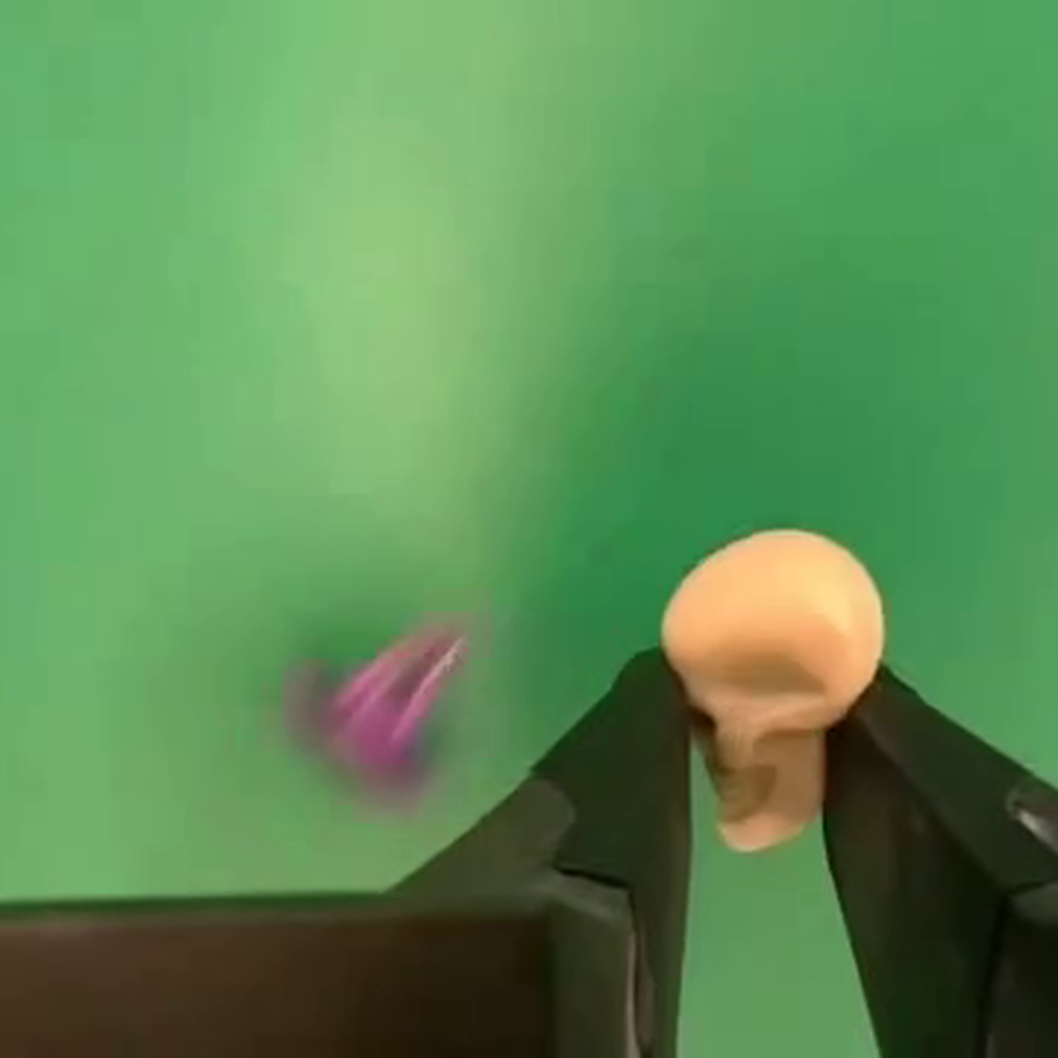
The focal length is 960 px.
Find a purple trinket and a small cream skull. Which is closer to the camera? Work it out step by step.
Purple trinket: pixel (389, 706), depth ≈ 12.2 cm
Small cream skull: pixel (774, 630), depth ≈ 8.9 cm
Compare the depths: 8.9 < 12.2
Answer: small cream skull
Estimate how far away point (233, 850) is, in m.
0.123
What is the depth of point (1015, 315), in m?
0.118
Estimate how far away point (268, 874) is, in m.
0.124
